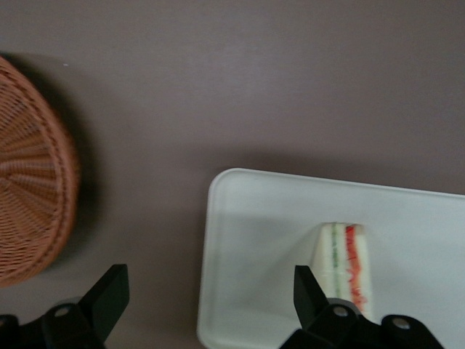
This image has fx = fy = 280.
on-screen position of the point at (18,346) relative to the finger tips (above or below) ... below
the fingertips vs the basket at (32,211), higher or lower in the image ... lower
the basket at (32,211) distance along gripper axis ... 19.7cm
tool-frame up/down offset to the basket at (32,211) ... down: 2.2cm
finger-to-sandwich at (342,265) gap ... 20.6cm
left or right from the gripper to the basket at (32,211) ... left
